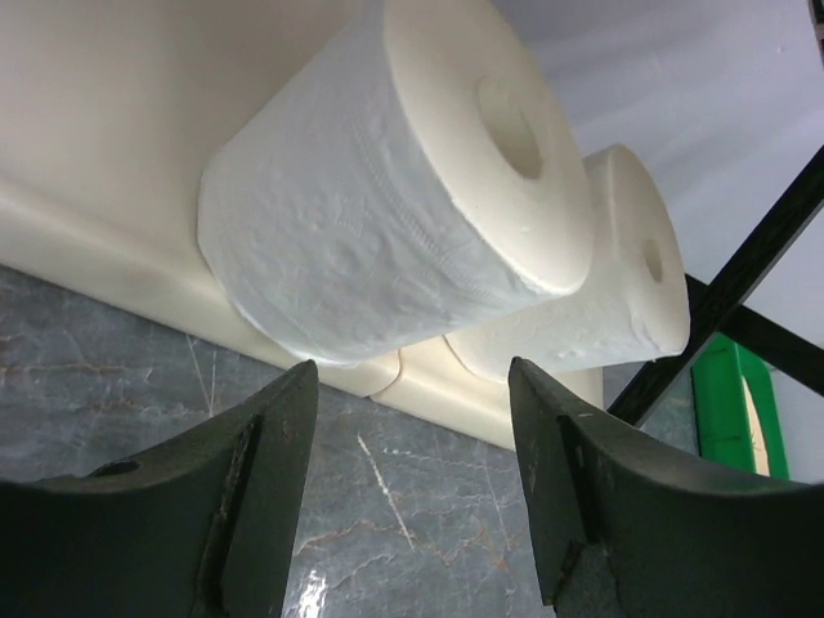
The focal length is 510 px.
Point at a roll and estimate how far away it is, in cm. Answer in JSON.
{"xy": [402, 202], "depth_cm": 13.1}
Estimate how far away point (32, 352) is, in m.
0.161
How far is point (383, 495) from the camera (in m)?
0.253
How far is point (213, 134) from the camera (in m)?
0.197
